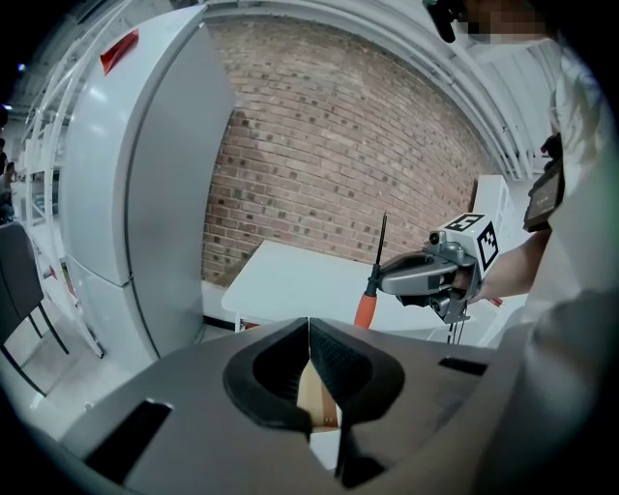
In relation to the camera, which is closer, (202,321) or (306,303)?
(306,303)

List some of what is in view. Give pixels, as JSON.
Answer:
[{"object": "screwdriver", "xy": [366, 307]}]

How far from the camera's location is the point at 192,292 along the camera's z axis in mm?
715

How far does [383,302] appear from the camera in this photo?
524mm

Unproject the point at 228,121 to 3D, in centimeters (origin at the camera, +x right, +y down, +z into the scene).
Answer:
(-45.8, -72.9, 62.6)

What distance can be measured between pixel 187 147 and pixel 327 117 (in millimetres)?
758

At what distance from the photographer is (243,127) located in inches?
25.69

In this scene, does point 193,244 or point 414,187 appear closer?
point 193,244

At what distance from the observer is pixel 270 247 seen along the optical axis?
2.481 ft

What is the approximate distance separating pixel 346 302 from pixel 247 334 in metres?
0.44

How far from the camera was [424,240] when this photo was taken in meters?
1.03

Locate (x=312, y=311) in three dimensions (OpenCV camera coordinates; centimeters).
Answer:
(1.3, 17.2, 36.9)

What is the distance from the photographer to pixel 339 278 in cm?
63.6

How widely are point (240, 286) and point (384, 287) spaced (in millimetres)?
351

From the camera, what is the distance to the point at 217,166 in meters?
0.70

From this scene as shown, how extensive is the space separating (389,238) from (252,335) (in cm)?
109.7

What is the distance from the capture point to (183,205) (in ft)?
1.61

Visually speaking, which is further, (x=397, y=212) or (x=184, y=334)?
(x=397, y=212)
